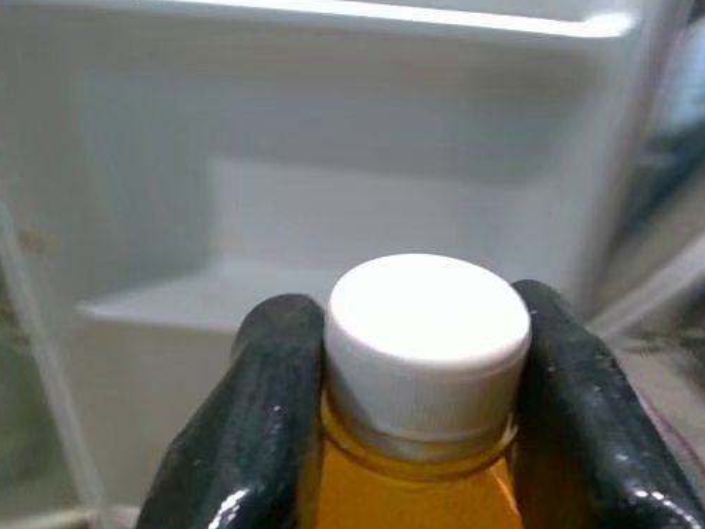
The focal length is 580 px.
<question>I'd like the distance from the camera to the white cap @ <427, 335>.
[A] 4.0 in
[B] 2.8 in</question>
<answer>B</answer>
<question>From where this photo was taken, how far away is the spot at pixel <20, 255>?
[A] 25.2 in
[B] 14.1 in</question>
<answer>B</answer>
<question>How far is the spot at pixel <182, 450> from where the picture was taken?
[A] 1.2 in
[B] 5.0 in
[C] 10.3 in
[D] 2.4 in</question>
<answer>D</answer>
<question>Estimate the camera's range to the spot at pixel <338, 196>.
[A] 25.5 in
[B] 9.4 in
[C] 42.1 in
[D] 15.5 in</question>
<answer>D</answer>
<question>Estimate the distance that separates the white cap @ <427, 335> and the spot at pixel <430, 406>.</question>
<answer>0.3 in.</answer>
